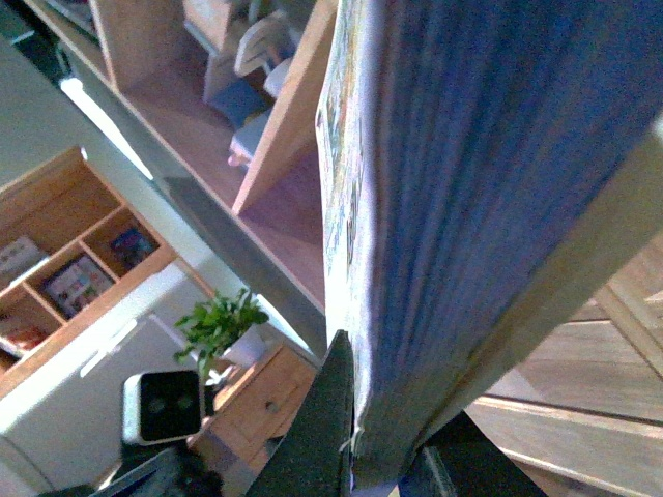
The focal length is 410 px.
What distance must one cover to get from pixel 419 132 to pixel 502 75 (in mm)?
16

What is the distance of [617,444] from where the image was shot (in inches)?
18.27

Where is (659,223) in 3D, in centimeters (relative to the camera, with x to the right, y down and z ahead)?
(6.8, -0.6, 8.5)

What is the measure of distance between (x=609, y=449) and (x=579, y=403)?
0.275ft

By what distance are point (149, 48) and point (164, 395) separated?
69.9 centimetres

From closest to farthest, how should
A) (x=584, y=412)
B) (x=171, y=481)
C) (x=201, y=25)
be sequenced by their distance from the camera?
(x=171, y=481), (x=584, y=412), (x=201, y=25)

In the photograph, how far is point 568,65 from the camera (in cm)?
6.8

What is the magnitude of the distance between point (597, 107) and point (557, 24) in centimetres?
1.6

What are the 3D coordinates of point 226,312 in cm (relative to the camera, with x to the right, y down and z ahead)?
(-38.1, 21.6, 150.3)

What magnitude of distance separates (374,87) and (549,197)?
37 mm

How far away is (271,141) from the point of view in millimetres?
511

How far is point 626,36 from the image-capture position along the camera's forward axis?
0.226 feet

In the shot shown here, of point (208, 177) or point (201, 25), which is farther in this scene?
point (208, 177)

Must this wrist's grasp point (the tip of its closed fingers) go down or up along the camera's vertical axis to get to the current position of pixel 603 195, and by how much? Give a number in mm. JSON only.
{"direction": "up", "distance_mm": 33}

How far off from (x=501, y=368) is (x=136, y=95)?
2.911 feet

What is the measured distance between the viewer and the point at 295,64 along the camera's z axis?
1.230 feet

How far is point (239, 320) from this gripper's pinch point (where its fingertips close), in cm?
146.3

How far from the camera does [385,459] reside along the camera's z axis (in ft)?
0.259

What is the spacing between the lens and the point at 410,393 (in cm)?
7.2

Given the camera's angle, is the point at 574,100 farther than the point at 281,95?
No

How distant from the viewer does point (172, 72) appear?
0.820 m

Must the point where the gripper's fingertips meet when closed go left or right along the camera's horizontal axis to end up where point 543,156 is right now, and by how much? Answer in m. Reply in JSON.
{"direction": "right", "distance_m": 0.029}

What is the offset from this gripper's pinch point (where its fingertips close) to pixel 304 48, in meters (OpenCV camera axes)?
(-0.031, -0.198, 0.251)

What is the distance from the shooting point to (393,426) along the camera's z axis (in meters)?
0.077

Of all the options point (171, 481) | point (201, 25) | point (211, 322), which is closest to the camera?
point (171, 481)

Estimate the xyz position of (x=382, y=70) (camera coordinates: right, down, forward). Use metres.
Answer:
(0.009, -0.030, 0.068)
